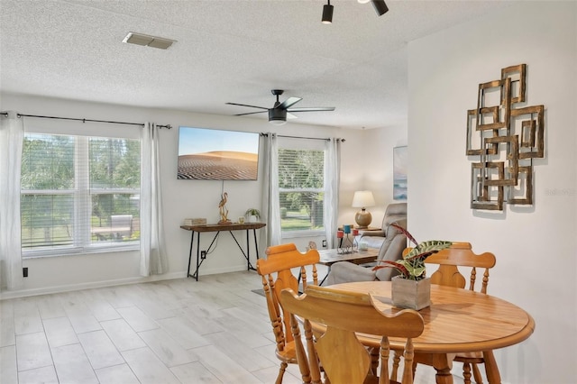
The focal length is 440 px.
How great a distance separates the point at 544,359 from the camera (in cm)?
246

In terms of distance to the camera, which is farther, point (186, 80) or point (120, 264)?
point (120, 264)

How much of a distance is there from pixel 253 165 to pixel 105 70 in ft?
10.0

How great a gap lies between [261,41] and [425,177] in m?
1.57

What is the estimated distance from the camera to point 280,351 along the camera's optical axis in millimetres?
2100

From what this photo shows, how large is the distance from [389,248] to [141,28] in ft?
8.83

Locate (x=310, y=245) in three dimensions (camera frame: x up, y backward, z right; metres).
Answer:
(-0.57, -4.60, 0.23)

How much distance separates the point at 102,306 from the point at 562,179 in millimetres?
4426

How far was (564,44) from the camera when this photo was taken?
238cm

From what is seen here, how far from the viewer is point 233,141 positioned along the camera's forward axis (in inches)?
258

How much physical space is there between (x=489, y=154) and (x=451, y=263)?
0.79 metres

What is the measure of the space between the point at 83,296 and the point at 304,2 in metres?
4.34

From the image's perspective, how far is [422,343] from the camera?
1.42 m

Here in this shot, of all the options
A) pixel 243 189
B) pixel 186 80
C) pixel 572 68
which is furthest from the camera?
pixel 243 189

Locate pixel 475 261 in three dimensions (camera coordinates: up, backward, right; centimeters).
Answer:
(-38, -235, 101)

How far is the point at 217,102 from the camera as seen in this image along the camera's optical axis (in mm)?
5520

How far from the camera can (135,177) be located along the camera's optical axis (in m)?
5.95

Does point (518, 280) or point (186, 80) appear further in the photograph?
point (186, 80)

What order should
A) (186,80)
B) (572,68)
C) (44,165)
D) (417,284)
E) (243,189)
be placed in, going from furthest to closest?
(243,189)
(44,165)
(186,80)
(572,68)
(417,284)

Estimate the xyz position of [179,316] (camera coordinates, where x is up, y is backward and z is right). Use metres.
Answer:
(-1.24, -4.30, -1.07)

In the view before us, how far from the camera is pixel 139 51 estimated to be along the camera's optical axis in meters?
3.50

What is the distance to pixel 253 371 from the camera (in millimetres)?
3012
